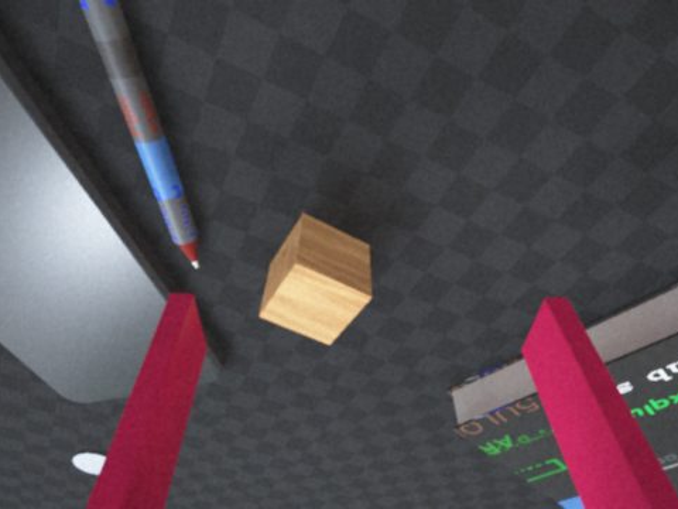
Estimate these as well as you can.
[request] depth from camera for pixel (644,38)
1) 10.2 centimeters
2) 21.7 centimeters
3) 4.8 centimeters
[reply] 1
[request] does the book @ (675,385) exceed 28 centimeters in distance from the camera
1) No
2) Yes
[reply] 1
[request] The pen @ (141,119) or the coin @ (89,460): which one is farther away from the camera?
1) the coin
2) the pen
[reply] 1
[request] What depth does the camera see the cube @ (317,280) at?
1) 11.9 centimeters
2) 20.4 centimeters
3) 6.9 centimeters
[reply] 1
